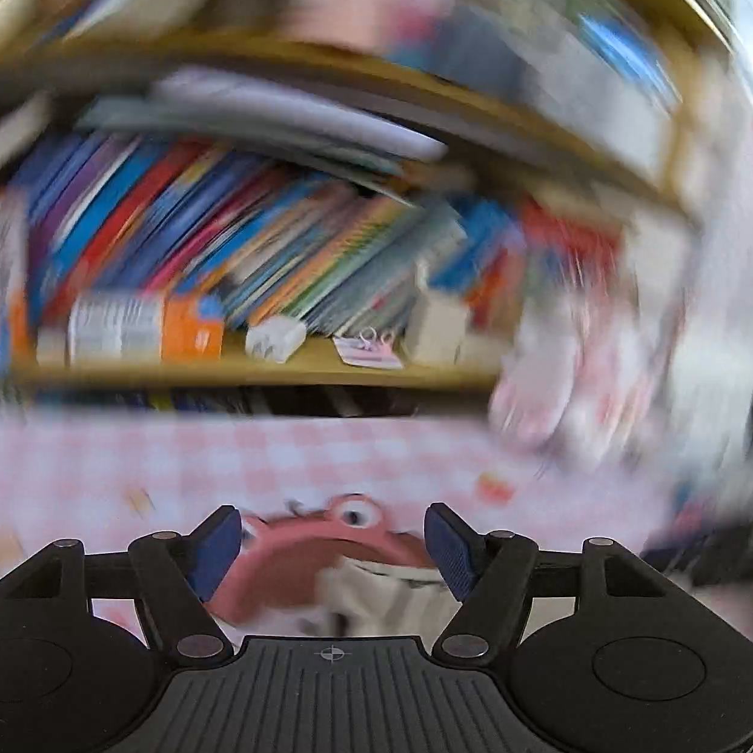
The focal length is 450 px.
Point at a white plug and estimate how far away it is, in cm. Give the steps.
Position in the image: (275, 338)
Edge pixels: (248, 330), (301, 344)
Span in the image = sqrt((301 - 248)^2 + (344 - 330)^2) = 55 px
Physical span ≈ 5.7 cm
Distance from the camera = focal length * physical span / span in the image = 450 * 5.7 / 55 = 46.6 cm
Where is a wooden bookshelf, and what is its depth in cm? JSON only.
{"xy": [225, 368], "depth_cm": 42.0}
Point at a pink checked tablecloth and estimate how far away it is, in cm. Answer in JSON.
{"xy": [90, 464], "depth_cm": 33.3}
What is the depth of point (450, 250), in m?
0.48
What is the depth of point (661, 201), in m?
0.46
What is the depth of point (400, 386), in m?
0.52
